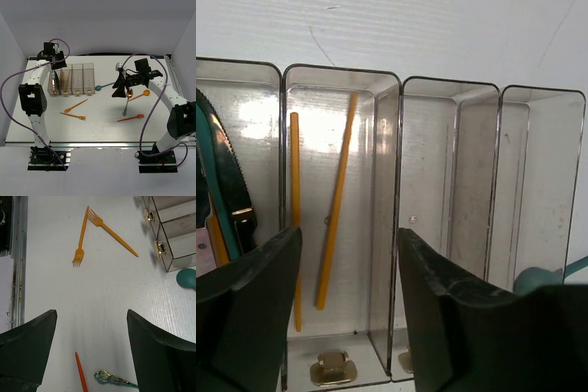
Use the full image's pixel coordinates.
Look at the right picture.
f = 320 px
Let me know the depth of the spot at <361, 304>.
29.6 cm, roughly.

What's the depth to the spot at <509, 70>?
Close to 31.1 cm.

I need to know if the spot at <410, 122> is closer than 10 cm to the camera.
nope

Tell me which of the containers at <399, 122> and the spot at <365, 108> is more distant from the lens.
The spot at <365, 108>, it's more distant.

Which is the more distant of the spot at <453, 18> and the spot at <255, 310>?
My answer is the spot at <453, 18>.

